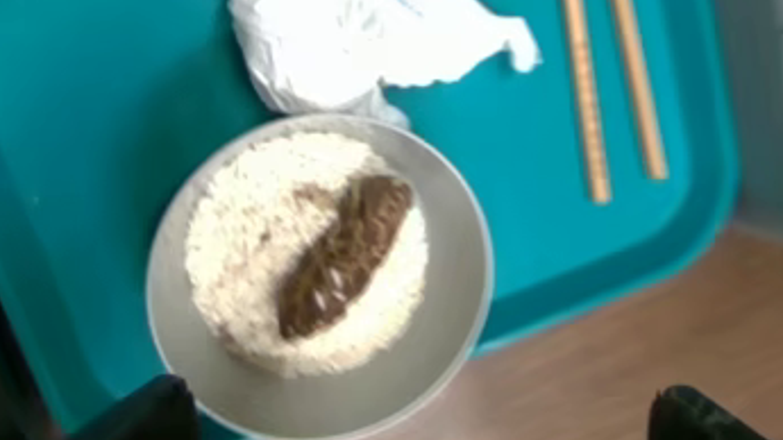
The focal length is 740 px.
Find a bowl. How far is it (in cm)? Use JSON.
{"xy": [312, 409], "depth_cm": 27.7}
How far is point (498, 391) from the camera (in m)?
0.339
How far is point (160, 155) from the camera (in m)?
0.278
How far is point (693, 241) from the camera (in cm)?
33.8
